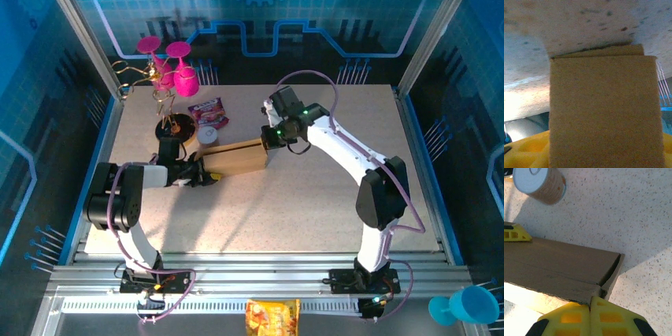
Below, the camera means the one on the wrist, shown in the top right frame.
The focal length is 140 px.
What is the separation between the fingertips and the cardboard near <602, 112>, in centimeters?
4.9 cm

